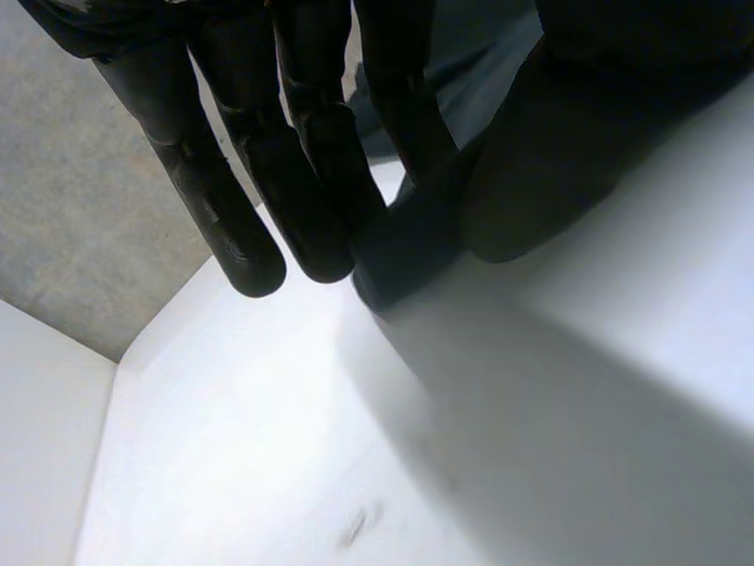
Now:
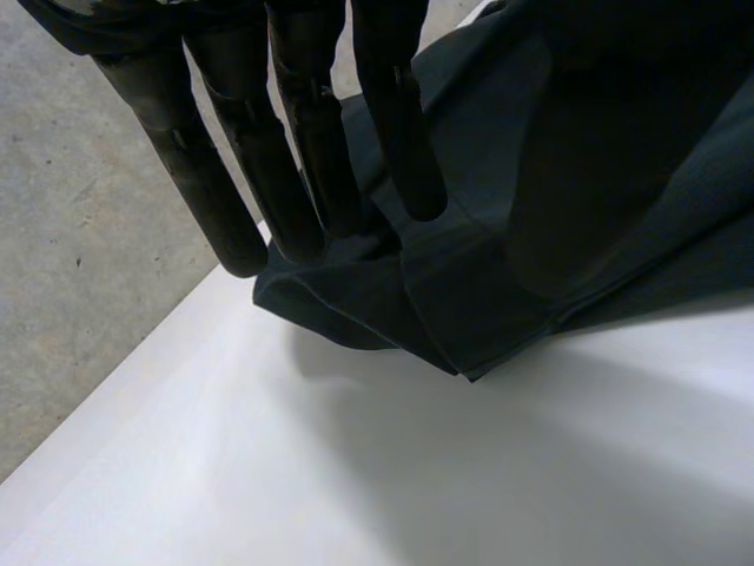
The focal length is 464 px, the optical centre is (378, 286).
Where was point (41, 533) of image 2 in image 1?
[224, 298]
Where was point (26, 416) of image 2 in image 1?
[194, 245]
